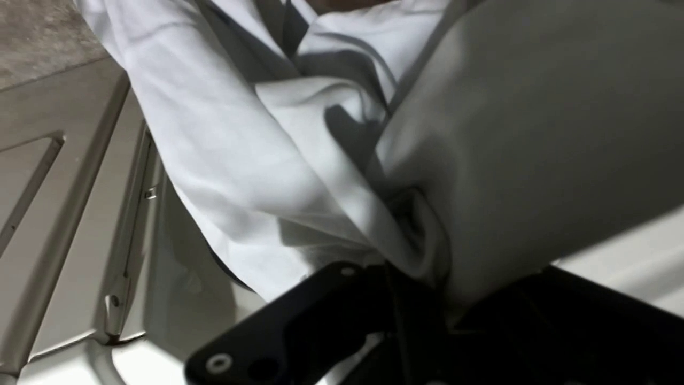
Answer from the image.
Query: Could you check if the spot at pixel (x=207, y=350) is closer to the camera than 0.11 m? Return JSON.
Result: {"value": true}
Query: Checking: how far is the spot at pixel (x=258, y=340) from my camera right now? In m, please. Return JSON.
Result: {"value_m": 0.091}
Query: I want to know how far the spot at pixel (x=134, y=327) is from the camera. In m, please. Return JSON.
Result: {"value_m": 0.314}
Query: What's farther from the viewpoint: the spot at pixel (x=286, y=302) or the spot at pixel (x=188, y=272)? Return JSON.
Result: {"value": "spot at pixel (x=188, y=272)"}
Query: Say the depth of the spot at pixel (x=79, y=360). In m, please. Return JSON.
Result: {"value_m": 0.281}
Query: please estimate depth for the spot at pixel (x=183, y=350)
In m, please. Return JSON.
Result: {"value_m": 0.326}
Query: Calculate the distance from the spot at pixel (x=207, y=350) to the spot at pixel (x=286, y=302). In m, please. Return JSON.
Result: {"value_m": 0.023}
